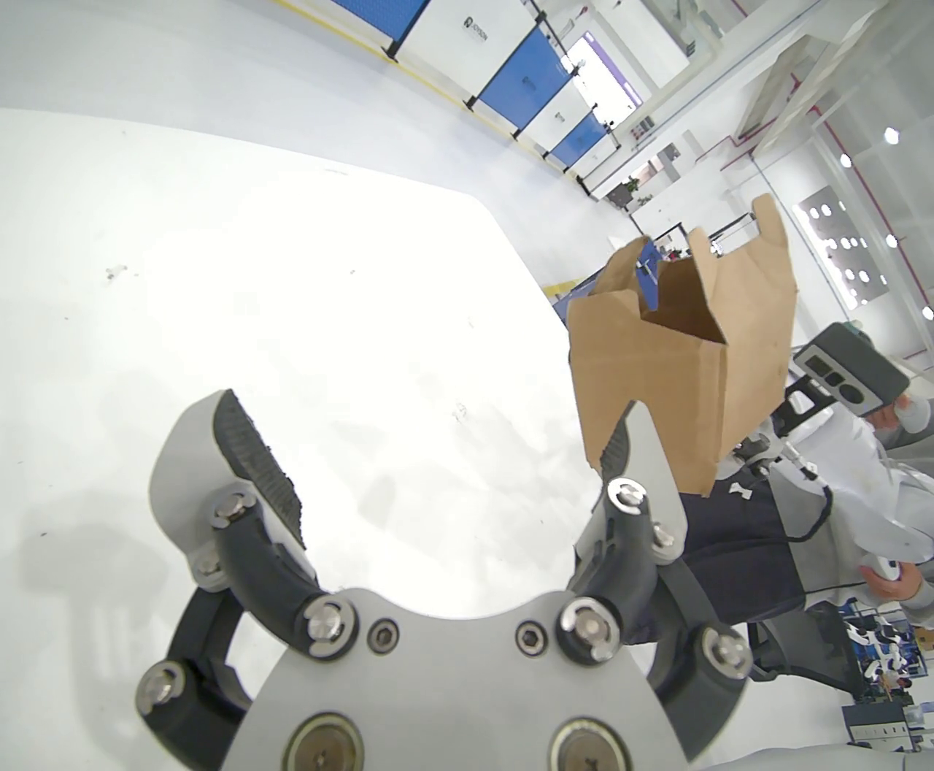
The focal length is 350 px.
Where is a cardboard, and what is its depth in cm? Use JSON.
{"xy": [705, 360], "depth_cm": 17.2}
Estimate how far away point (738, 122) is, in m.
5.405
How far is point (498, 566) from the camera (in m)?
0.289
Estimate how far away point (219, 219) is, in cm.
24.9
